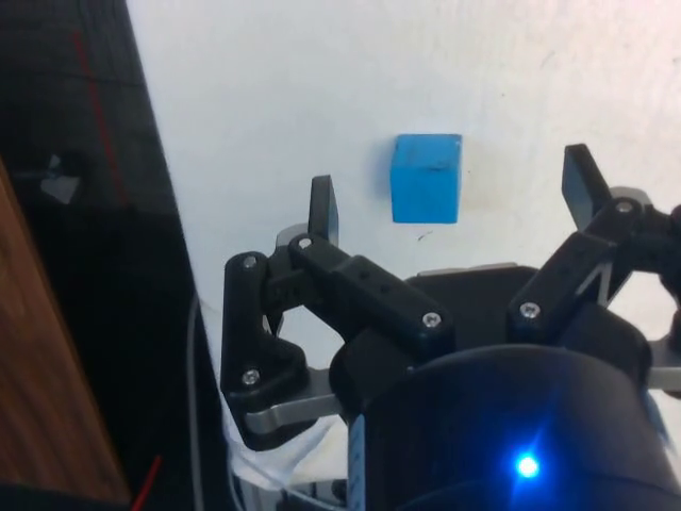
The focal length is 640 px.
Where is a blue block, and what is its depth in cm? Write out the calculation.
Location: (427, 160)
Edges: (426, 134), (426, 223)
Apparent span = 223 − 134 = 89 px
Real span ≈ 6.7 cm
Distance = focal length × real span ÷ apparent span = 640 × 6.7 ÷ 89 = 48.2 cm
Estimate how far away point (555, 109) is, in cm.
46.5
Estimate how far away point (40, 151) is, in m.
1.513
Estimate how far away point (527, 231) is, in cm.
53.2
